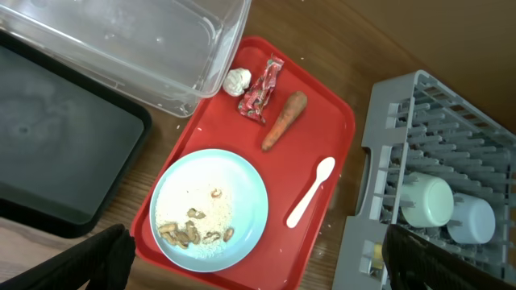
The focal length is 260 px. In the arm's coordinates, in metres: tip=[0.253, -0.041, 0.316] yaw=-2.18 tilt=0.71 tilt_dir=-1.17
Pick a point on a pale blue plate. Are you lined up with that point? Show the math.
Pale blue plate: at (240, 176)
Spot straight below the gripper: (167, 193)
Gap right in the image ≈ 0.114 m
Gap up in the image ≈ 0.027 m
Image right, in the arm's axes = (cos(yaw), sin(yaw)) = (cos(-2.18), sin(-2.18)) = (-0.572, -0.820)
Image up, in the arm's axes = (-sin(yaw), cos(yaw)) = (0.820, -0.572)
Move = gap right * image right + gap up * image up = 0.114 * (-0.572, -0.820) + 0.027 * (0.820, -0.572) = (-0.043, -0.109) m
New position = tip + move = (0.253, -0.041) + (-0.043, -0.109) = (0.210, -0.150) m
Distance to move = sqrt((-0.043)^2 + (-0.109)^2) = 0.117 m
Lined up (within 0.02 m)? 0.117 >= 0.02, so no
